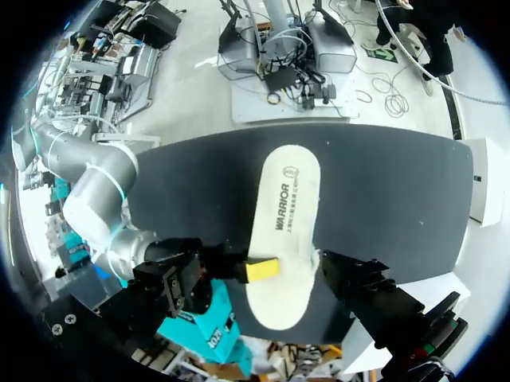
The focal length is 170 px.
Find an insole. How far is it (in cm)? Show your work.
Location: (284, 231)
Endpoints: (251, 235), (311, 239)
Span in the image = sqrt((311 - 251)^2 + (239 - 235)^2) = 60 px
Real span ≈ 6.9 cm
Distance from the camera = focal length * real span / span in the image = 170 * 6.9 / 60 = 19.6 cm
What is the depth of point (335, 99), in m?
0.795
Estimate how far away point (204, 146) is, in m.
0.372
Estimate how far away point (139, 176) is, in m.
0.462
